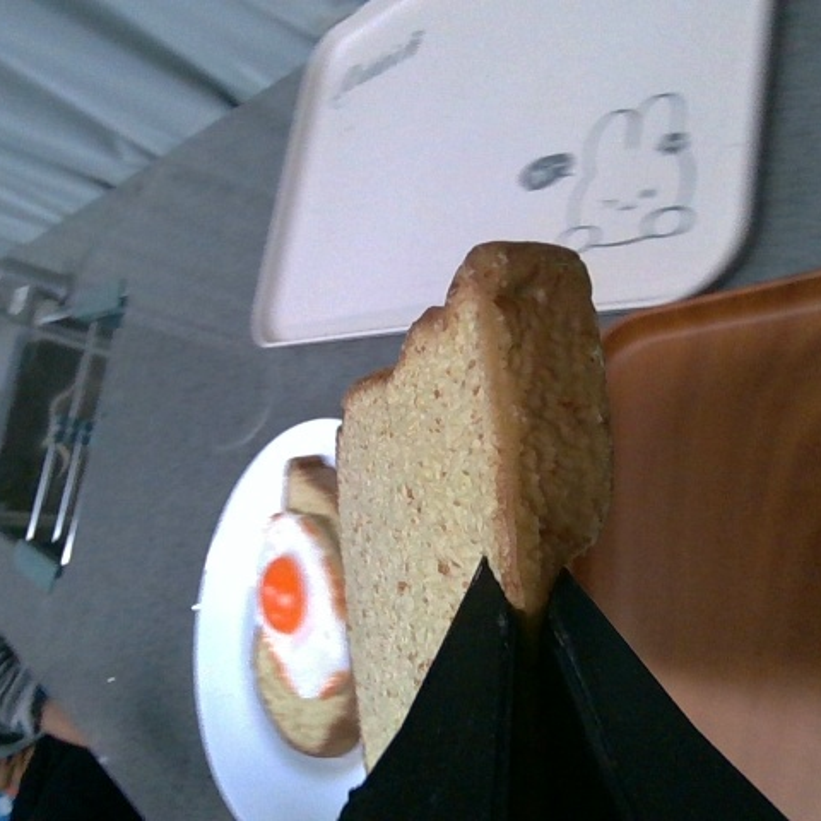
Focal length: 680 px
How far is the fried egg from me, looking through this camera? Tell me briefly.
Depth: 35.1 cm.
